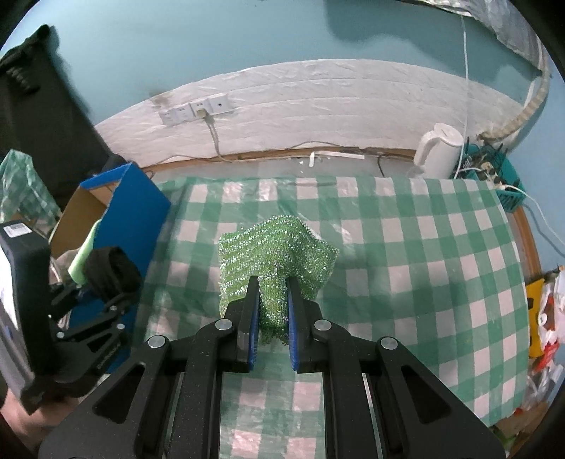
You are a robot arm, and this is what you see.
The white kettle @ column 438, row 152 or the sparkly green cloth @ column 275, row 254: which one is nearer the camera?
sparkly green cloth
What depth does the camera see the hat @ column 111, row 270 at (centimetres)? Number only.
16.7
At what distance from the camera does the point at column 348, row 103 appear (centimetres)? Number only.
65.5
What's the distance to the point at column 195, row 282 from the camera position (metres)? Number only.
0.279
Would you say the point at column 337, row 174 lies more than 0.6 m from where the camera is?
yes
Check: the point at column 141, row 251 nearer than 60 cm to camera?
yes
